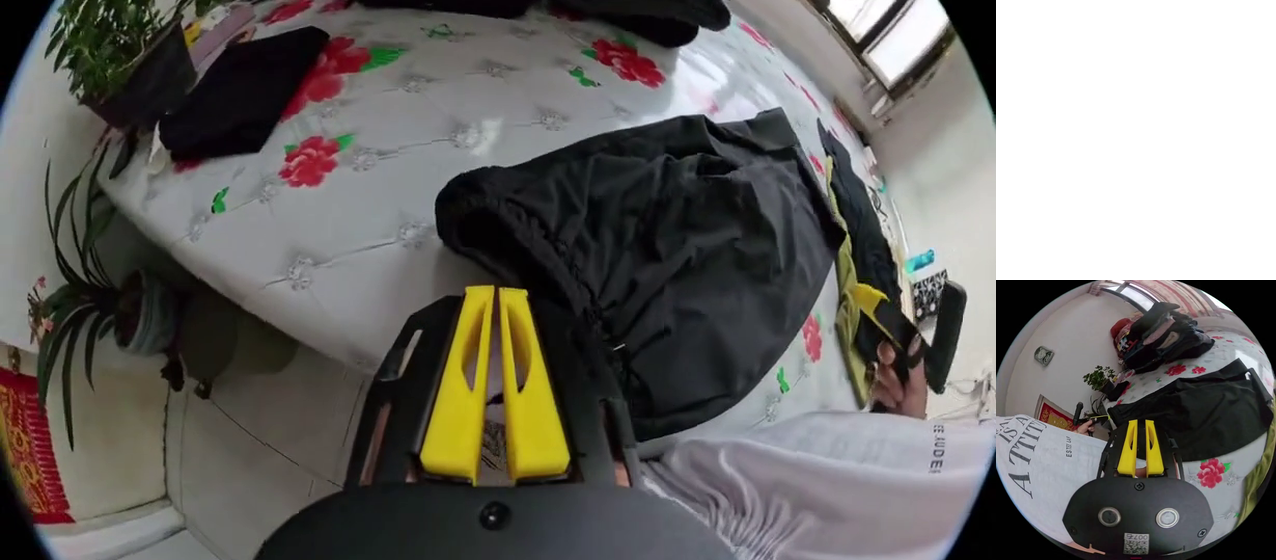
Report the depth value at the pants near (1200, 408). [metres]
0.188
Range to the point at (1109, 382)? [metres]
0.812
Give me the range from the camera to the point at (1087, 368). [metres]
0.902
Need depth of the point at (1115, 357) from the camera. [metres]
1.012
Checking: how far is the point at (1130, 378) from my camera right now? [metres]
0.752
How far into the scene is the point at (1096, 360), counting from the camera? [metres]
0.910
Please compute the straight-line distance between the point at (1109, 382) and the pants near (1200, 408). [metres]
0.885
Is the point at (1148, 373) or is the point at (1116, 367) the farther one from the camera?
point at (1116, 367)
